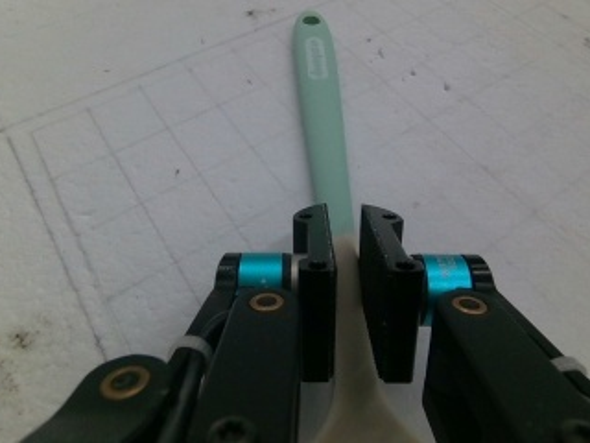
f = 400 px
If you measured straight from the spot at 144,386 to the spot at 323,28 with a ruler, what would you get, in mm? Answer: Around 154 mm.
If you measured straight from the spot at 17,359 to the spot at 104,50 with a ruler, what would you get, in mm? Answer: Around 119 mm.
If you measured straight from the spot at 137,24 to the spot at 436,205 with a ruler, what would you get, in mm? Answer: Around 143 mm.
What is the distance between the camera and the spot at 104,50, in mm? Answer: It's 160 mm away.
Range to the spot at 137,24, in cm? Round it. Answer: I'd estimate 17 cm.
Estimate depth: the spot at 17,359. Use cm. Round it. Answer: Somewhere near 10 cm.
